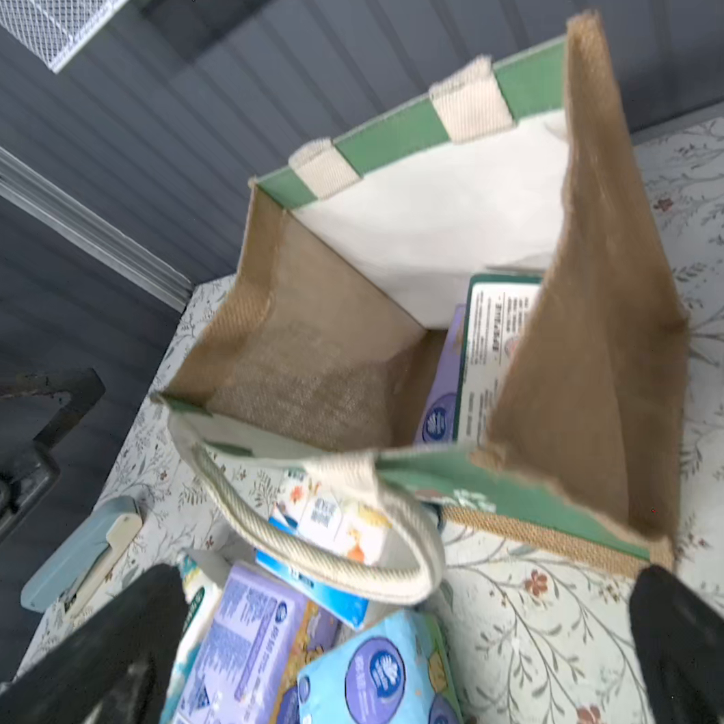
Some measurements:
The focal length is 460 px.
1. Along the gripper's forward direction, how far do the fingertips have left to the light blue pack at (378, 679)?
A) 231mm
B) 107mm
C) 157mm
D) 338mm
B
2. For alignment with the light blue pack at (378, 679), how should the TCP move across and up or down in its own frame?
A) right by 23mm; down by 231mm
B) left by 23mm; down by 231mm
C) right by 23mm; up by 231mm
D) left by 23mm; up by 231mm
B
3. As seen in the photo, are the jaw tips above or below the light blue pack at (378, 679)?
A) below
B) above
B
